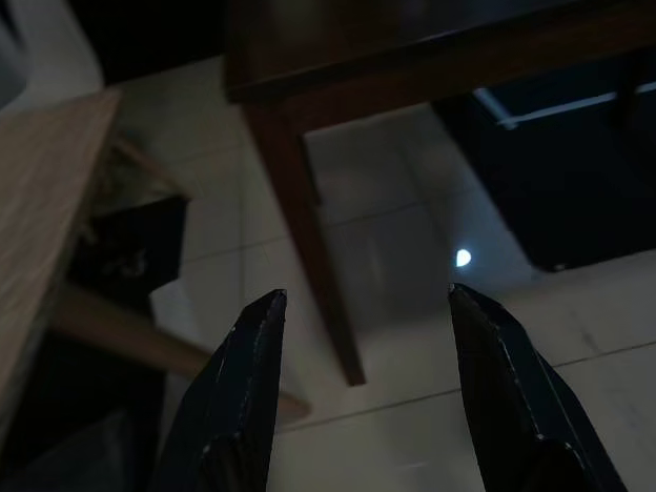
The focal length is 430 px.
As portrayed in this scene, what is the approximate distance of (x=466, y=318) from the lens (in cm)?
9.9

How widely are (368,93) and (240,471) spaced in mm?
408

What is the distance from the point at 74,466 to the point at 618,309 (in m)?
1.140

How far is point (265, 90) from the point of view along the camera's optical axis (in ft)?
1.352

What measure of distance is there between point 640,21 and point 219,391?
0.505 m

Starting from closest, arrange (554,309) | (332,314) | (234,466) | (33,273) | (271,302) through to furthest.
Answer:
1. (234,466)
2. (271,302)
3. (33,273)
4. (332,314)
5. (554,309)

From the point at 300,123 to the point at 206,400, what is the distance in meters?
0.400

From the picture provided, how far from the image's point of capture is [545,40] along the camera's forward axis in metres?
0.397

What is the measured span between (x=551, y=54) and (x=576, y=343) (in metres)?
0.656

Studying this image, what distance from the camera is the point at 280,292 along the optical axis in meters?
0.106

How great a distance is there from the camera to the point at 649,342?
831mm

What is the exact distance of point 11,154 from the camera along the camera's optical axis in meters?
0.362

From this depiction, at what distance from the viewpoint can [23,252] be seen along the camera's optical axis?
28.5cm

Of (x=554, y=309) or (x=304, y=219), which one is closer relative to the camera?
(x=304, y=219)

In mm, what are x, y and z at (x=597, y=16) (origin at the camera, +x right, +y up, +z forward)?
(245, 209, 386)

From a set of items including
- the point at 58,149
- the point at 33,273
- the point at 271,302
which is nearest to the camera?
the point at 271,302

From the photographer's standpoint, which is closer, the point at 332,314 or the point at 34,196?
the point at 34,196

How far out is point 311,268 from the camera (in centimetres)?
60.5

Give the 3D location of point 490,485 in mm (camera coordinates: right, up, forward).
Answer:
(31, -46, 82)

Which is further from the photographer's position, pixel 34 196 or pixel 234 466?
pixel 34 196

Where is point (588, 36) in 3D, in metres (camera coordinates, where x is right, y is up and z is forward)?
(0.246, 0.198, 0.400)

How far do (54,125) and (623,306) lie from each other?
1025 mm

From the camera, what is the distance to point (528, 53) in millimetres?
406
